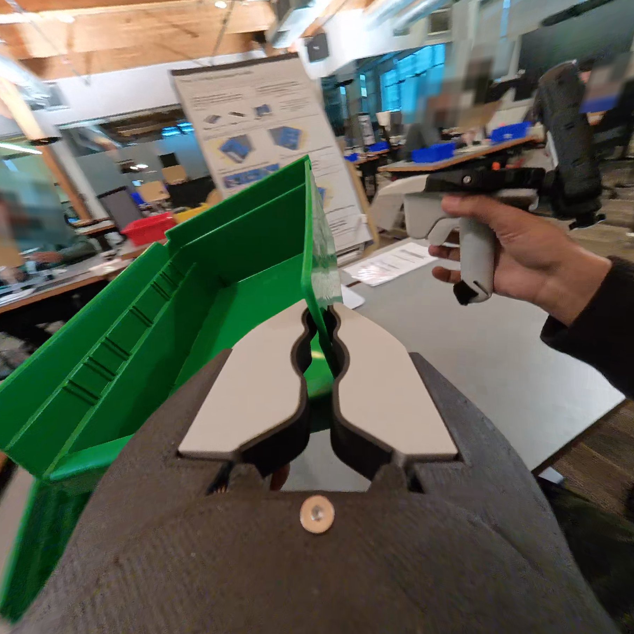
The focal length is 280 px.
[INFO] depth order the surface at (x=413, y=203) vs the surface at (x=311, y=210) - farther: the surface at (x=413, y=203)
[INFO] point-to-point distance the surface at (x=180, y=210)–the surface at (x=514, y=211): 87.5 inches
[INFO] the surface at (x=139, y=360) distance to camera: 9.4 inches
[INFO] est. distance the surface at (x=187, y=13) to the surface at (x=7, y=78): 107.3 inches
